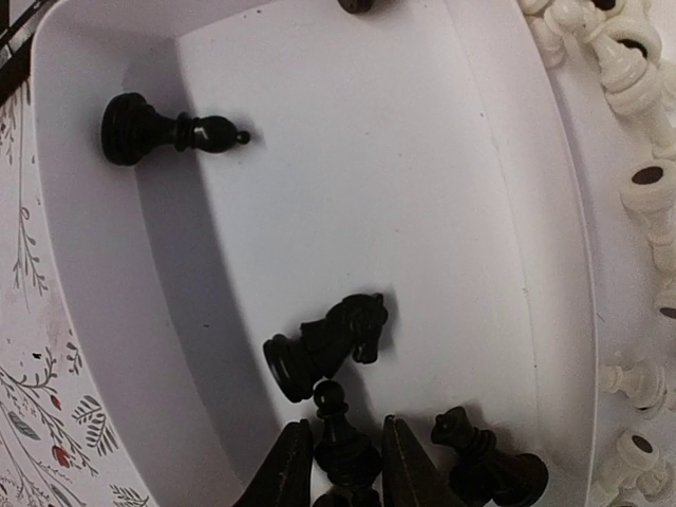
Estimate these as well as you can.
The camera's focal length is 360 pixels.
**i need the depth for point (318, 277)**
9.0cm

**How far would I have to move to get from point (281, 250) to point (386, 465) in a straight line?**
6.2cm

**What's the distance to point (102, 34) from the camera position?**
7.0cm

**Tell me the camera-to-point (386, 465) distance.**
8.1cm

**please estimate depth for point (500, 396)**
9.0cm

